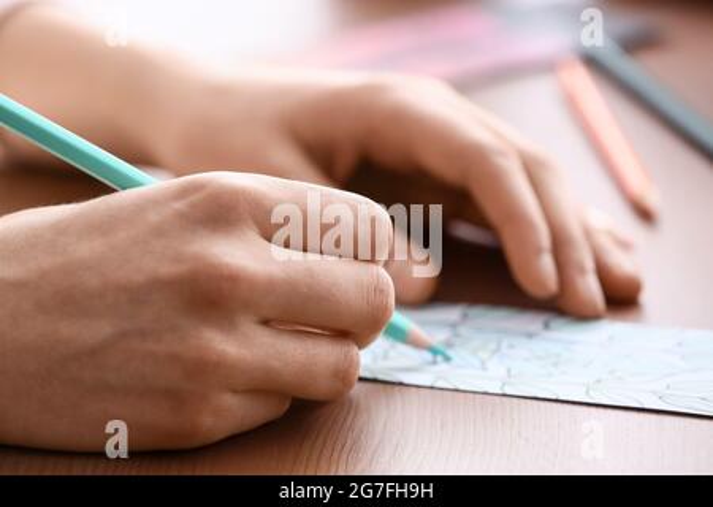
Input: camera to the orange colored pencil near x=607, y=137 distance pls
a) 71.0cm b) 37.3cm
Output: a
